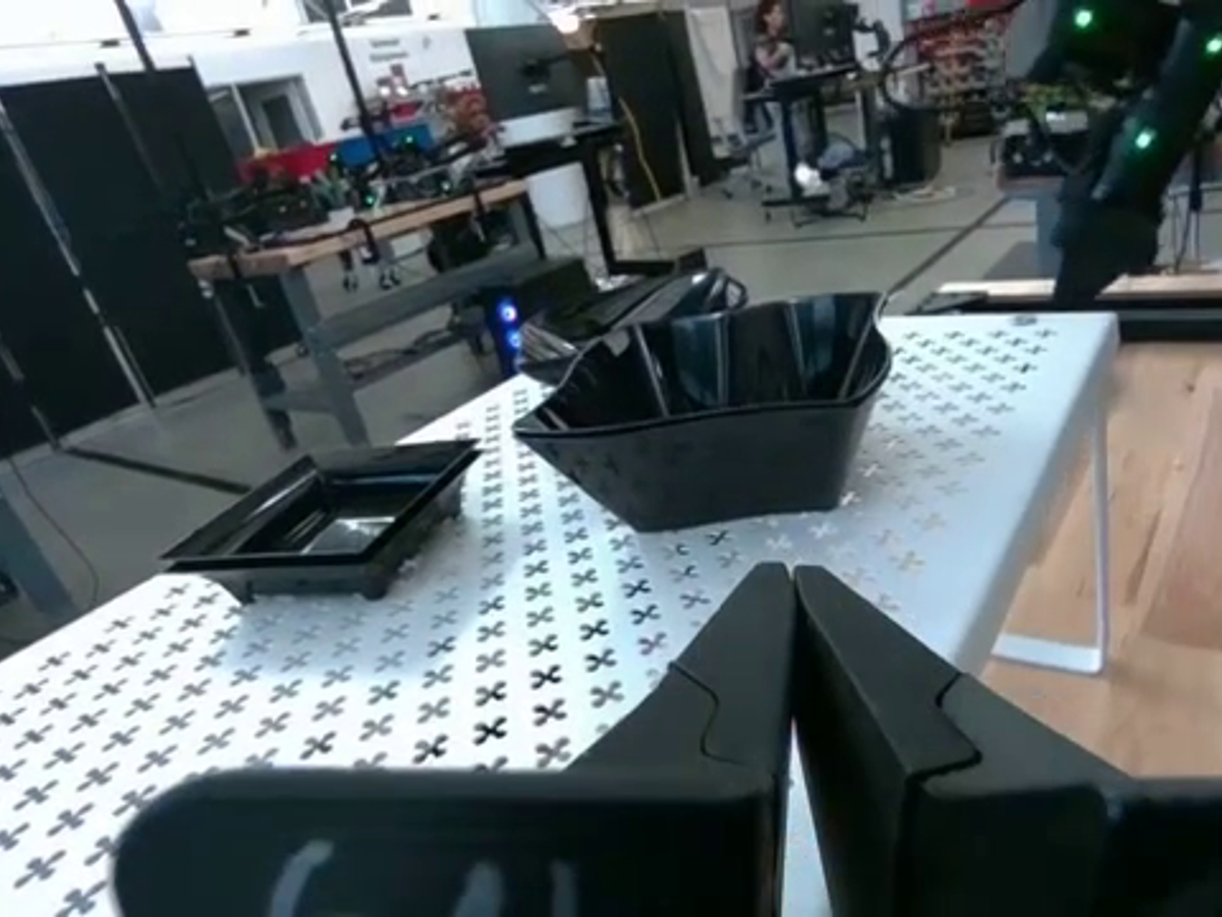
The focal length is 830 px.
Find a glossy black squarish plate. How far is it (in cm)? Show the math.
Location: (701, 421)
Opposite edges: (530, 446), (877, 394)
Size in the image = √((877 − 530)² + (446 − 394)²) = 351 px
True size ≈ 8.3 cm
Distance = focal length × true size / size in the image = 830 × 8.3 / 351 = 19.6 cm
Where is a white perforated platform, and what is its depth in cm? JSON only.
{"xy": [474, 673], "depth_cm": 17.9}
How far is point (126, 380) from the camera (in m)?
3.80
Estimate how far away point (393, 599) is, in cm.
21.4
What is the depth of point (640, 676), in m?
0.17
